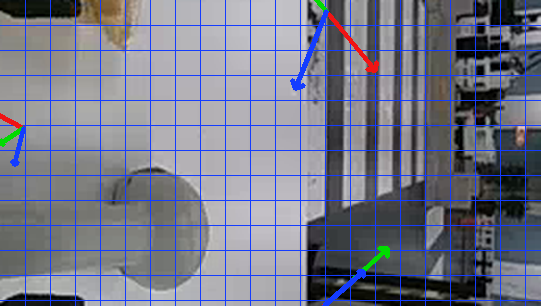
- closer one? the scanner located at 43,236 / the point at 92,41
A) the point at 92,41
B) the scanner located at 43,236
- B)
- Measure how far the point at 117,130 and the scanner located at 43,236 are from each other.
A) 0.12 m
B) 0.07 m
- A)
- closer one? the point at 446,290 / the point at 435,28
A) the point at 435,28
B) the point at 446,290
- B)
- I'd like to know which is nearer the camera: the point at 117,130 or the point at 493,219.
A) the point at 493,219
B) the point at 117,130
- B)
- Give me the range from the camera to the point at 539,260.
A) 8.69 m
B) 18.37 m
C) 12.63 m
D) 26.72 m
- C)
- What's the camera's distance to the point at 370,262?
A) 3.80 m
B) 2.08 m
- A)
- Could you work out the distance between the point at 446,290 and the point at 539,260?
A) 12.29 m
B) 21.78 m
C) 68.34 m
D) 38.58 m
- A)
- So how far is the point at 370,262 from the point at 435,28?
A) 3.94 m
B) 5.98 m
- A)
